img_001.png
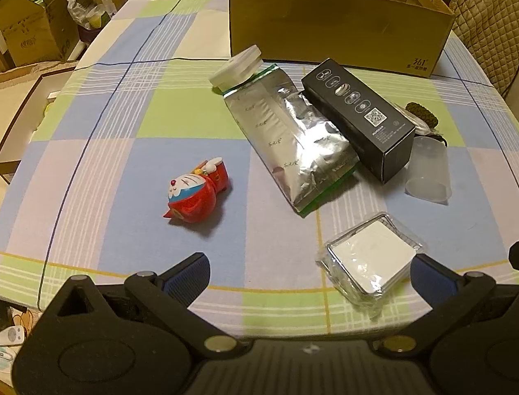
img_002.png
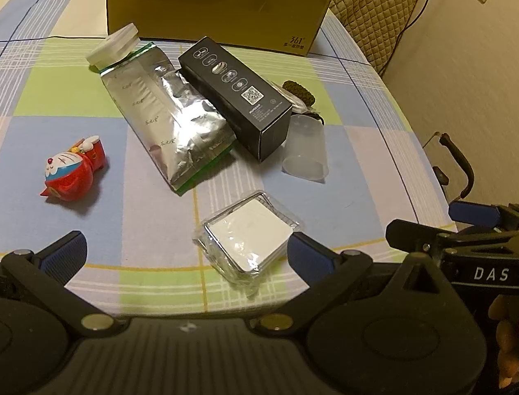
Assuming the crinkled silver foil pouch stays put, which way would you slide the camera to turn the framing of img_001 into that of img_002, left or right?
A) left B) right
B
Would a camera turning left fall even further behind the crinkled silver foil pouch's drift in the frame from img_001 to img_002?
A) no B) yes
A
